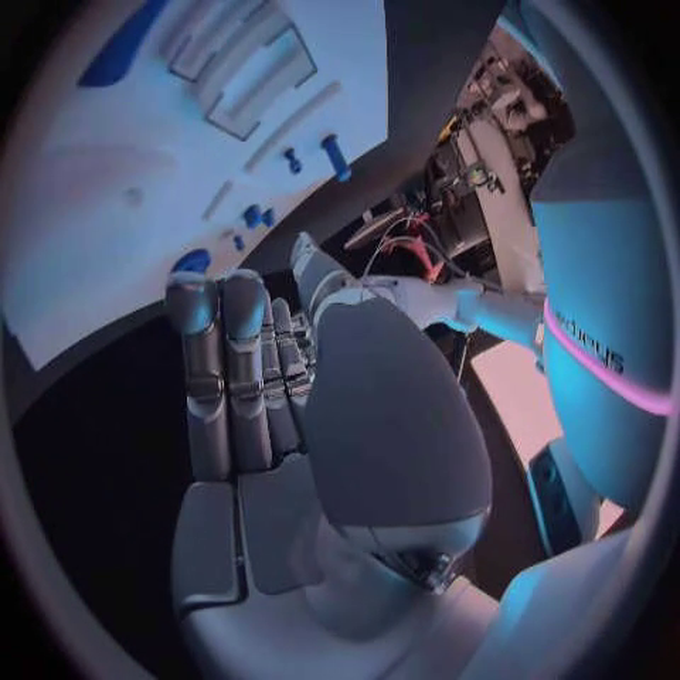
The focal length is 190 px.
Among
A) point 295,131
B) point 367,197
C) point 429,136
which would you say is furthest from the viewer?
point 367,197

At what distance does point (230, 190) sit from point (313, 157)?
4.14 inches

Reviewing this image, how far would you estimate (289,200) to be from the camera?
0.878 ft

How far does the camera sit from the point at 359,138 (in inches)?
8.00

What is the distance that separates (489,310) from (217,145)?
0.574m

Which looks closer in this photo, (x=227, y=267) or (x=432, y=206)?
(x=227, y=267)

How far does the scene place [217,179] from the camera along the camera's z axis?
0.137 metres

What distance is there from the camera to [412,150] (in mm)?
320

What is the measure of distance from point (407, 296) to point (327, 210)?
24.8 centimetres

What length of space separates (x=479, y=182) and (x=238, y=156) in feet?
5.732

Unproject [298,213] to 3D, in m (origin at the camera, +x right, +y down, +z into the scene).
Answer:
(-0.074, -0.197, 0.342)

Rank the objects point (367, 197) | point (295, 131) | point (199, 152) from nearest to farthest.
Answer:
1. point (199, 152)
2. point (295, 131)
3. point (367, 197)

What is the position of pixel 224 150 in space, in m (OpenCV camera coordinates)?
(-0.093, -0.126, 0.114)

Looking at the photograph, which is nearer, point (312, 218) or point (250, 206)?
point (250, 206)

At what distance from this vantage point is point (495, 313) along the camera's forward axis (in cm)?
38.8

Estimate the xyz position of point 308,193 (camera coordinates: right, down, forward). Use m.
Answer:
(-0.046, -0.196, 0.285)

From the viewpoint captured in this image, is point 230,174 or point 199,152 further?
point 230,174

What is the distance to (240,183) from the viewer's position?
0.163 metres

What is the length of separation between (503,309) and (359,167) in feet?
1.436

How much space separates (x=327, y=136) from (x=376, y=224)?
5.160 ft

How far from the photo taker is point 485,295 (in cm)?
40.9

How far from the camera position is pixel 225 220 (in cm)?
20.5

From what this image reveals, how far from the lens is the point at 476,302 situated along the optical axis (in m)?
0.416
